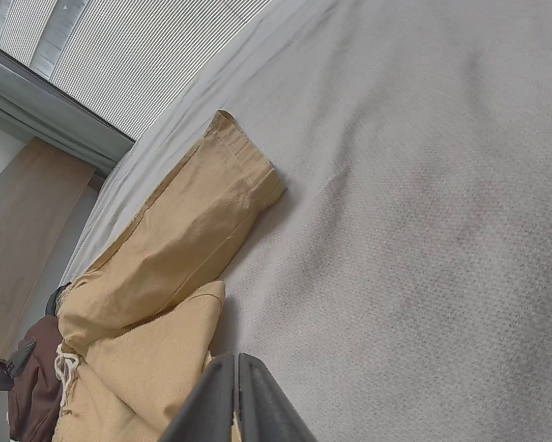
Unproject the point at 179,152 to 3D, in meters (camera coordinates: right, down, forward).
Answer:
(-0.174, -0.126, 0.449)

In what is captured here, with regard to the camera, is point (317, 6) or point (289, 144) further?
point (317, 6)

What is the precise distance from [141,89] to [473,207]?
1.329 metres

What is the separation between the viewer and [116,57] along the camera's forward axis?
3.003 feet

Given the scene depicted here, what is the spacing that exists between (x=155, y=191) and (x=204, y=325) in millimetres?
312

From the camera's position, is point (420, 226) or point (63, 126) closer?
point (420, 226)

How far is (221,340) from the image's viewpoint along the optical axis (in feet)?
0.524

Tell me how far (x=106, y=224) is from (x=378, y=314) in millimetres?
657

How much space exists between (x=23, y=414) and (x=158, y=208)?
0.492 m

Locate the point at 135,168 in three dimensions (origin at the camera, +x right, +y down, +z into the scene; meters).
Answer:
(-0.437, -0.167, 0.742)

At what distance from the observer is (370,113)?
0.171 meters

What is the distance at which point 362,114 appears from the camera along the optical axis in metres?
0.175

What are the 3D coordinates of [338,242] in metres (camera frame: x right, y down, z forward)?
(0.034, 0.011, 0.143)

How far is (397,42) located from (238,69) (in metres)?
0.379

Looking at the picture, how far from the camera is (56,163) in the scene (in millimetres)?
1023

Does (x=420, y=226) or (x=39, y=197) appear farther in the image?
(x=39, y=197)

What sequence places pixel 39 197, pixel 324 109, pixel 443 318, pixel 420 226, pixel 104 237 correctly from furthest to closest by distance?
pixel 39 197
pixel 104 237
pixel 324 109
pixel 420 226
pixel 443 318

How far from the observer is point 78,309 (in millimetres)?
236

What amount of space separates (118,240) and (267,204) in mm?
367

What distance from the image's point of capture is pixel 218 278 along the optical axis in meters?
0.198

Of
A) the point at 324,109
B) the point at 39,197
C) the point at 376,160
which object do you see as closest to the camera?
the point at 376,160

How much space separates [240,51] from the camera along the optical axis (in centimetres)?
58.9

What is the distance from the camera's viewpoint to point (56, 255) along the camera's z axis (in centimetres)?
85.5
